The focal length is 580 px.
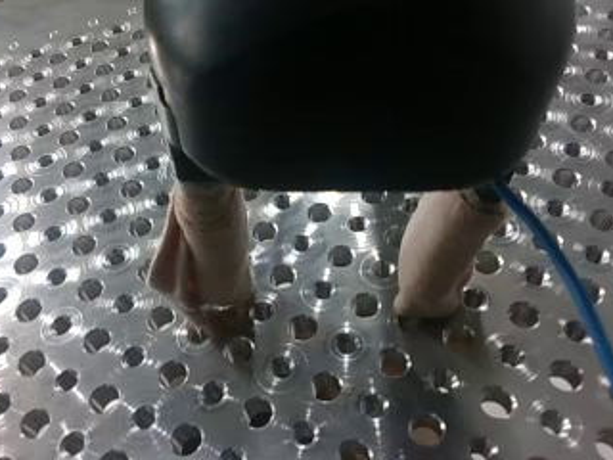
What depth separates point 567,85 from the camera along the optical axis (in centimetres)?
22.7

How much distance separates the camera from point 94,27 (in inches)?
11.39

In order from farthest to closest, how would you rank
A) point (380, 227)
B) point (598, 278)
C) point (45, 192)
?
point (45, 192)
point (380, 227)
point (598, 278)

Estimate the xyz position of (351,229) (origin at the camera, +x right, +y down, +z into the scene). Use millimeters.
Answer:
(15, 0, 193)

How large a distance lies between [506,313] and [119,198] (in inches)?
5.47

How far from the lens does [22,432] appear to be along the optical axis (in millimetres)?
160

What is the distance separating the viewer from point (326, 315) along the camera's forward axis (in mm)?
173

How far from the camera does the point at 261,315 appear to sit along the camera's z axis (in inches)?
6.92

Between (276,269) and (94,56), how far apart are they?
6.12 inches

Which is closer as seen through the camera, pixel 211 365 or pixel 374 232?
pixel 211 365

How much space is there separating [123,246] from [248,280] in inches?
2.34

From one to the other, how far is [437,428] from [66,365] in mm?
109

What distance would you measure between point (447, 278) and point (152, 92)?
0.530 feet

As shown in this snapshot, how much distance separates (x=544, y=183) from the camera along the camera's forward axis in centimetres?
19.7

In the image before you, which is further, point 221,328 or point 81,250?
point 81,250

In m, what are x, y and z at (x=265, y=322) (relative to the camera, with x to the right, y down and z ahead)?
(-0.012, 0.028, 0.174)

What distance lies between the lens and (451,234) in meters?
0.137

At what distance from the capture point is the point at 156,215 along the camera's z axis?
0.207m

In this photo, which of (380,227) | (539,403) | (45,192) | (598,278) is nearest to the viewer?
(539,403)

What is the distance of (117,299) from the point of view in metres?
0.185

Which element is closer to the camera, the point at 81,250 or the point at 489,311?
the point at 489,311

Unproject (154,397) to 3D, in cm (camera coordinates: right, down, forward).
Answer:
(-4.3, 4.7, 16.3)

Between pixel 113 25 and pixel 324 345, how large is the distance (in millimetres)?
206
